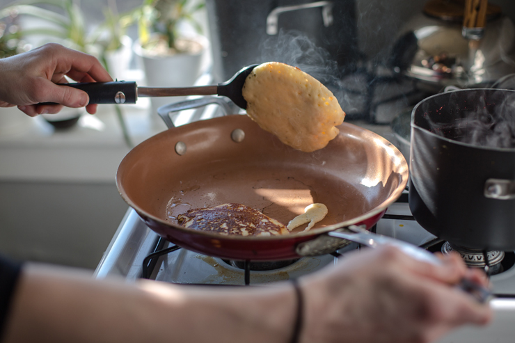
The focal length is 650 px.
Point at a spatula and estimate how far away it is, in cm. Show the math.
Position in the image: (136, 91)
Endpoints: (40, 104), (242, 87)
Apparent size = sqrt((242 - 40)**2 + (104 - 87)**2) = 203 px
Physical size ~ 22.0 cm
Distance = focal length * physical size / apparent size = 650 * 22.0 / 203 = 70.4 cm
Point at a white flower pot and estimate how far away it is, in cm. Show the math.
Position in the image: (171, 70)
Endpoints: (147, 84), (207, 50)
Apparent size = sqrt((207 - 147)**2 + (84 - 50)**2) = 69 px
Physical size ~ 12.5 cm
Distance = focal length * physical size / apparent size = 650 * 12.5 / 69 = 117.8 cm
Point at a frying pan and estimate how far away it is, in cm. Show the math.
Position in the image: (258, 182)
Endpoints: (116, 178), (404, 186)
Apparent size = sqrt((404 - 116)**2 + (186 - 178)**2) = 288 px
Physical size ~ 31.9 cm
Distance = focal length * physical size / apparent size = 650 * 31.9 / 288 = 72.0 cm
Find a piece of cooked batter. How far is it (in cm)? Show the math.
Position in the image: (232, 220)
Endpoints: (178, 216), (285, 226)
Apparent size = sqrt((285 - 178)**2 + (226 - 216)**2) = 107 px
Physical size ~ 10.6 cm
Distance = focal length * physical size / apparent size = 650 * 10.6 / 107 = 64.4 cm
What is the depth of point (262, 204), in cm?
69.5
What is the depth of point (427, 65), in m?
0.855
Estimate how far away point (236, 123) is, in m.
0.780
